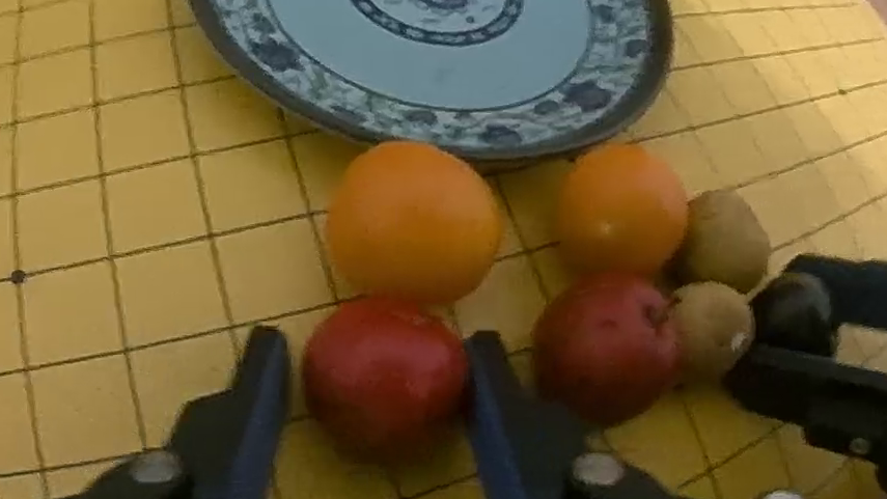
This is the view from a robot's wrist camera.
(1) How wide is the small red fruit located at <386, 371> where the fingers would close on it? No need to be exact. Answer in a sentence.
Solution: It measures about 28 mm.
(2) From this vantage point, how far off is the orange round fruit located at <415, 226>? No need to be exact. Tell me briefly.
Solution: Around 116 mm.
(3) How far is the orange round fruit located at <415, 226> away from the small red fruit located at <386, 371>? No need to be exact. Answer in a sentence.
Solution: They're about 28 mm apart.
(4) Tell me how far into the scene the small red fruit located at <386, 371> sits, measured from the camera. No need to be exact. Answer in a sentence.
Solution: Its depth is about 101 mm.
